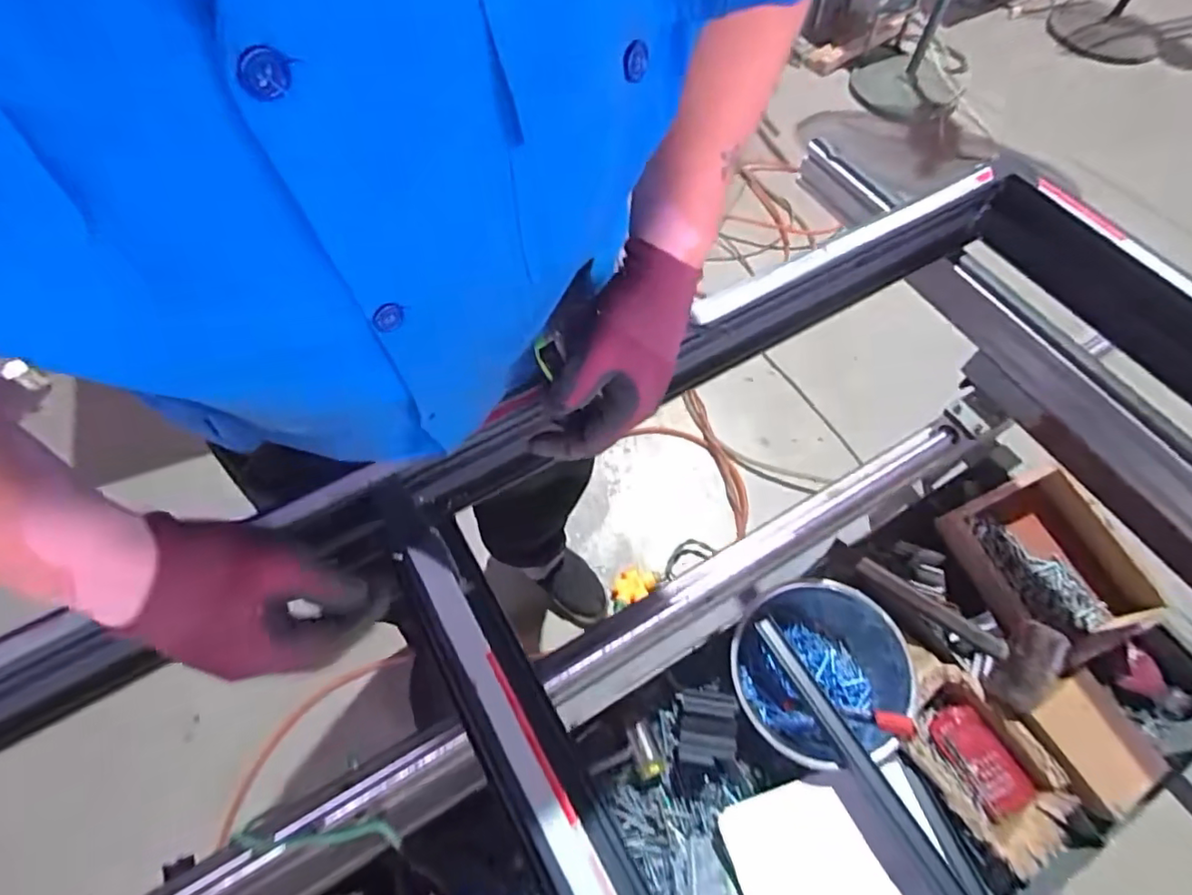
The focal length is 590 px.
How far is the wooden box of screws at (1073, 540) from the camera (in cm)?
78.5
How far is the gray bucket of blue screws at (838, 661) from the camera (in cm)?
75.7
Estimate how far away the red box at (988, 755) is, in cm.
69.6
